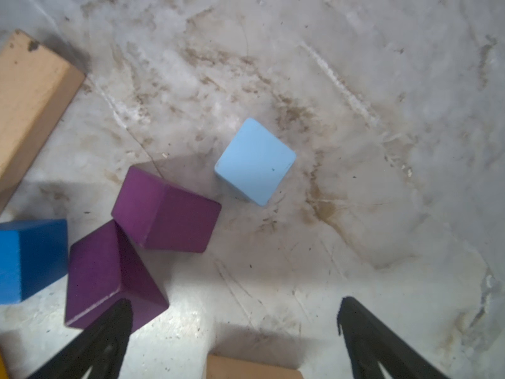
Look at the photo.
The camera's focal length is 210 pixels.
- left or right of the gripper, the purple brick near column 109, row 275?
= left
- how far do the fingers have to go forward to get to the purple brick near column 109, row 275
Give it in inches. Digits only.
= 0.4
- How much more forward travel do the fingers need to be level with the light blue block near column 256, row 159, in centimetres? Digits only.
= 3.4
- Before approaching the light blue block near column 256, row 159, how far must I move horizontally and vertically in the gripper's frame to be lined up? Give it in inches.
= 0.3 right and 2.1 up
